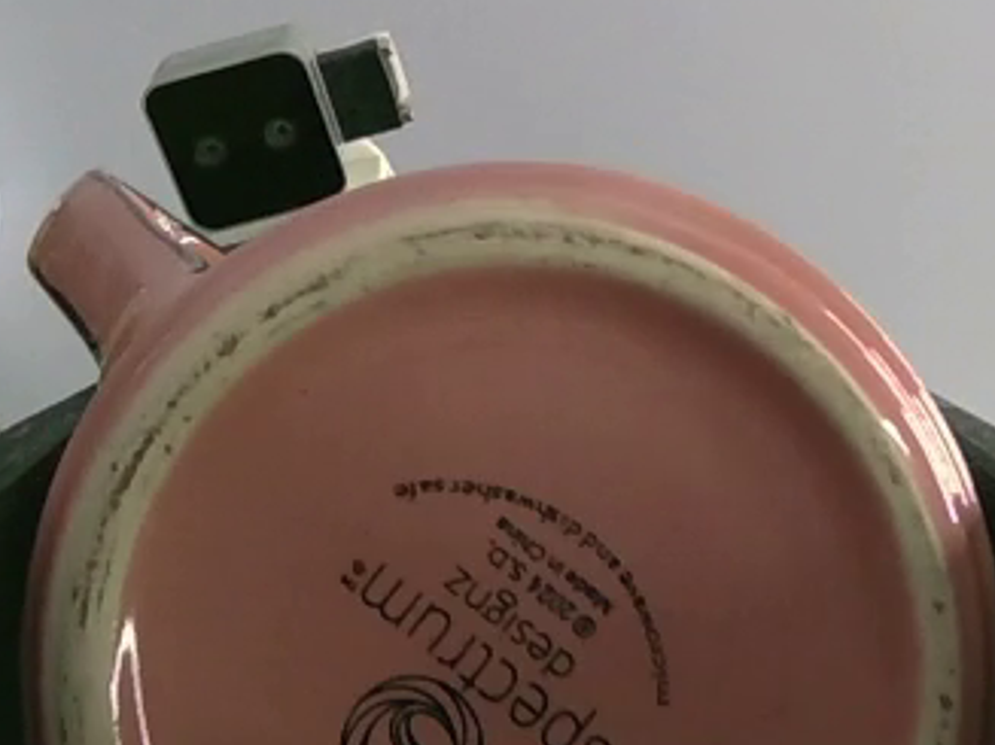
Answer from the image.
How far does the pink cup sit from the gripper fingertips? [cm]
5.0 cm
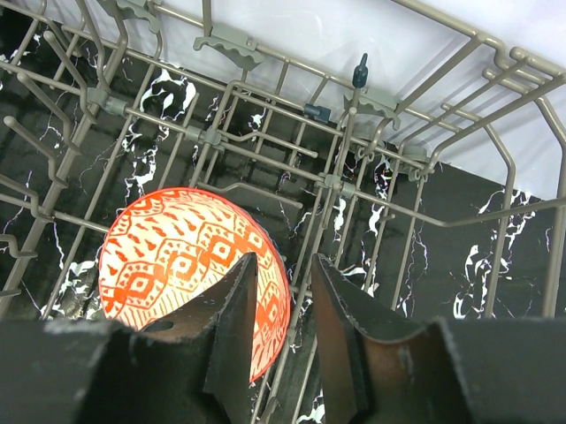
How far does the red bowl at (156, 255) sit from the gripper fingertips? [cm]
7.6 cm
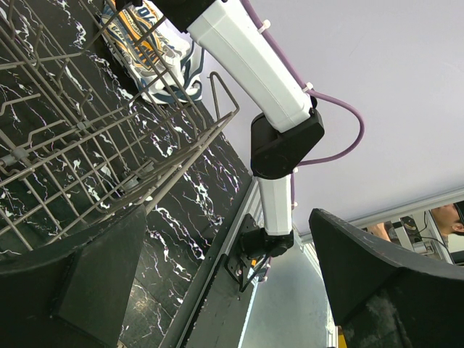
How far does the dish rack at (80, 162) sit from the gripper fingertips? [cm]
37.3 cm
